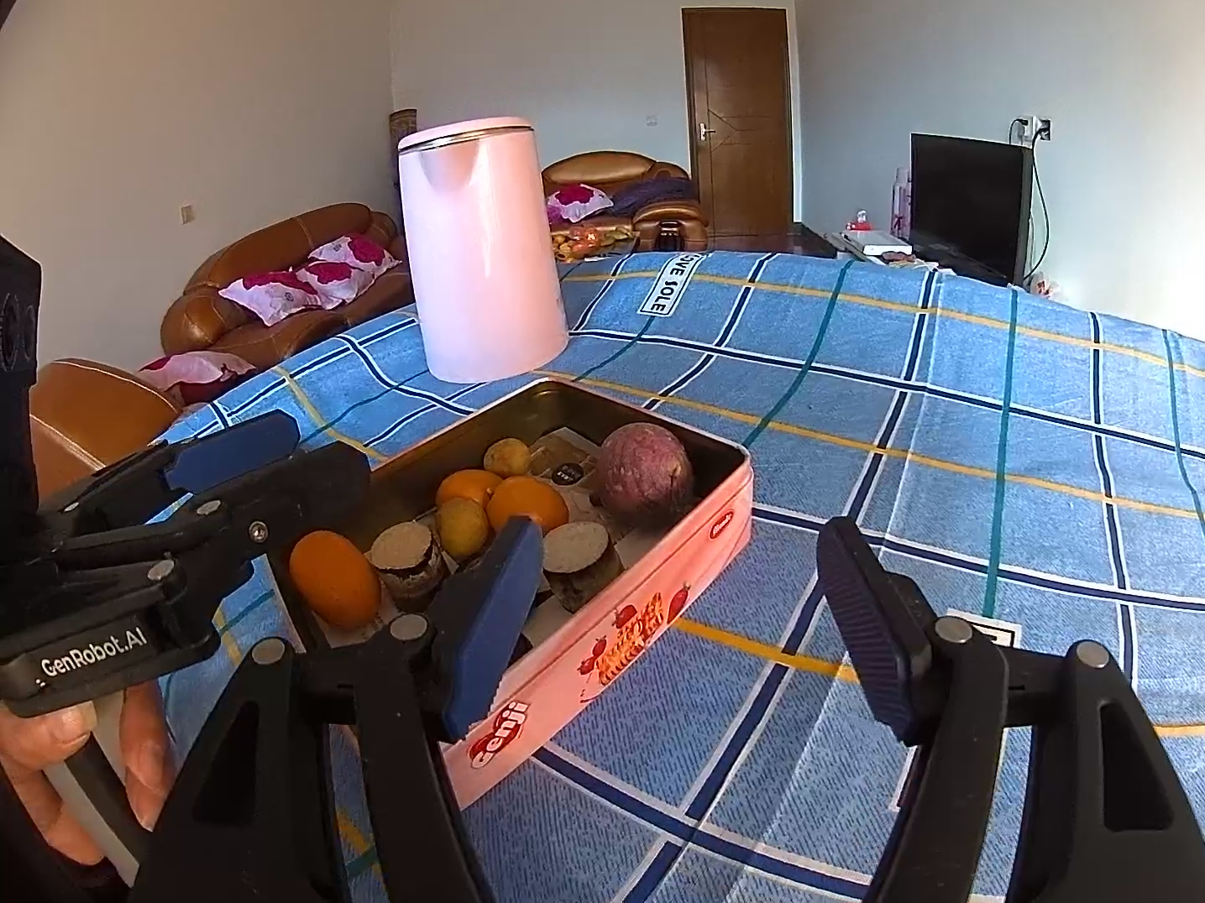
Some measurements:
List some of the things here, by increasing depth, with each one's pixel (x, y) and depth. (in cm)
- pink rectangular tin box: [571, 659]; 15.2 cm
- orange fruit: [330, 573]; 17.5 cm
- cylindrical cork piece: [580, 559]; 19.7 cm
- cylindrical cork piece: [406, 556]; 19.7 cm
- small yellow fruit: [463, 524]; 21.2 cm
- orange fruit: [530, 496]; 22.8 cm
- purple round vegetable: [645, 473]; 22.8 cm
- orange fruit: [478, 486]; 24.0 cm
- small yellow fruit: [506, 457]; 27.8 cm
- pink electric kettle: [483, 269]; 38.6 cm
- black television: [971, 199]; 148.8 cm
- pink floral pillow: [272, 297]; 170.4 cm
- pink floral pillow: [336, 284]; 209.4 cm
- pink floral pillow: [359, 252]; 246.6 cm
- brown leather sofa: [610, 171]; 359.6 cm
- brown wooden door: [737, 59]; 367.6 cm

